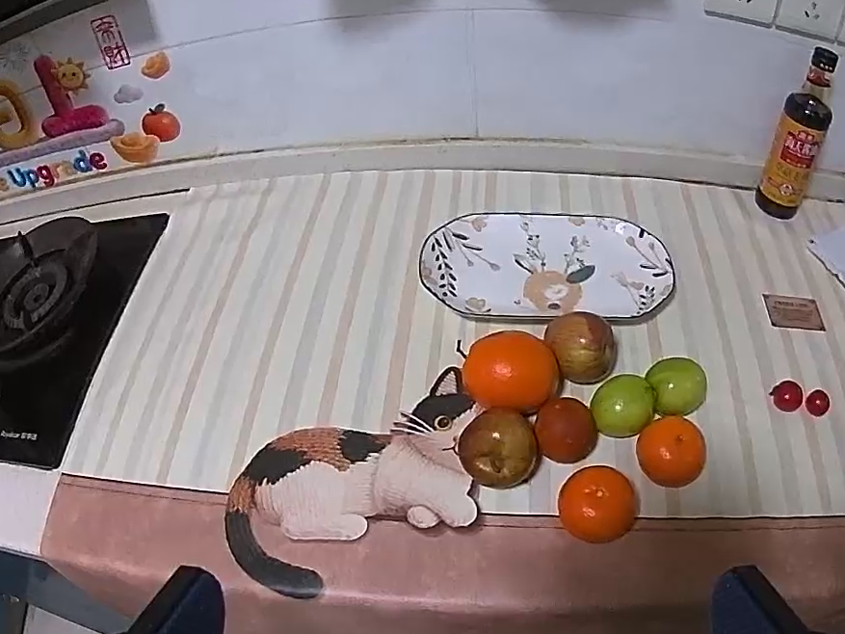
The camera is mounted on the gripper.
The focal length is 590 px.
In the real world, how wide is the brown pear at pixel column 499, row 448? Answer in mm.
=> Around 67 mm, I'd say.
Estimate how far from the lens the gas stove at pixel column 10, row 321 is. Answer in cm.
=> Looks like 62.4 cm.
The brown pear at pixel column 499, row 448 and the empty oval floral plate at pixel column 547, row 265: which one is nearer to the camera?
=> The brown pear is in front.
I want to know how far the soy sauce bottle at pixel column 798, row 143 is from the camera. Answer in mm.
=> Depth: 593 mm.
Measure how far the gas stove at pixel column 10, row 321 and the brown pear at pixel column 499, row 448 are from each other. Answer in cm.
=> roughly 67.8 cm
